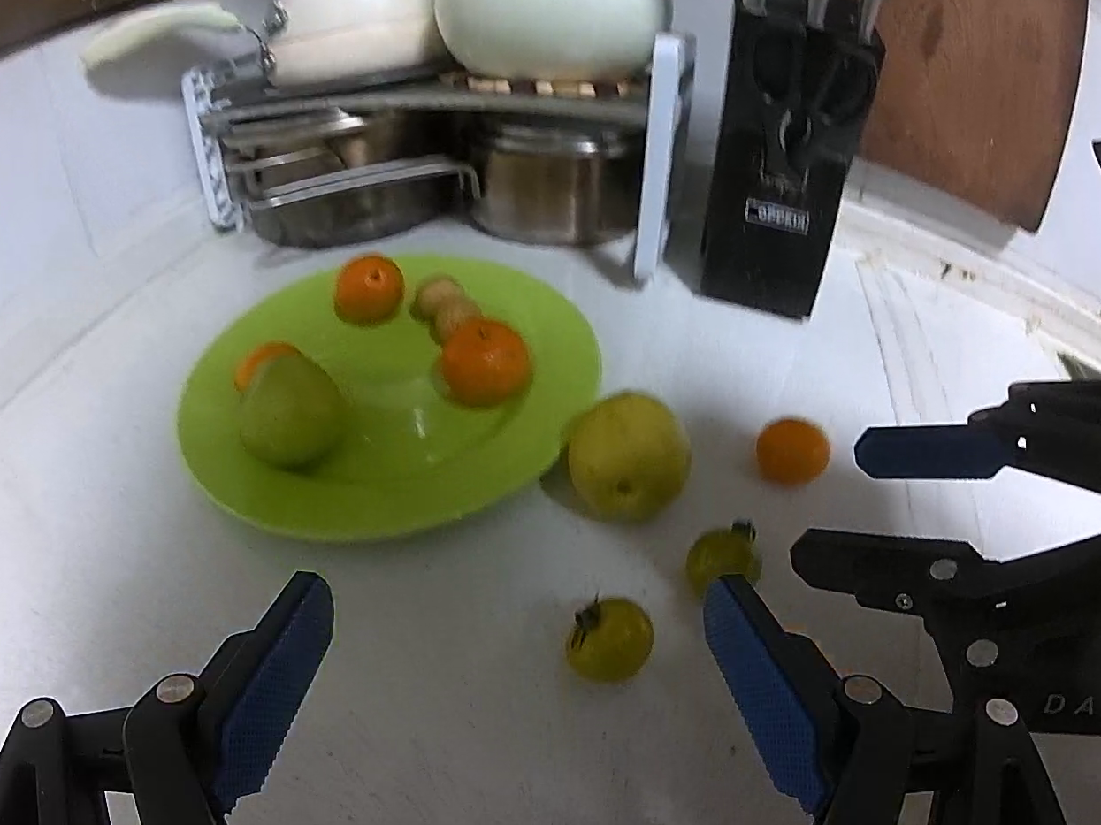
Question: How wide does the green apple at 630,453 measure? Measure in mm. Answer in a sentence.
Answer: The real width of the green apple at 630,453 is roughly 47 millimetres.

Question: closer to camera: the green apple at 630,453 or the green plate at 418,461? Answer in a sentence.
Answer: Between the green apple at 630,453 and the green plate at 418,461, the one more in the foreground is the green apple.

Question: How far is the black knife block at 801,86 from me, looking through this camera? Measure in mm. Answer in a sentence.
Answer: The distance between the lens and the black knife block at 801,86 is 225 millimetres.

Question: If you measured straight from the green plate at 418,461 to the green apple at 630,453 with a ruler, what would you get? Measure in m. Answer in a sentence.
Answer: Going straight from the green plate at 418,461 to the green apple at 630,453 covers 0.096 metres.

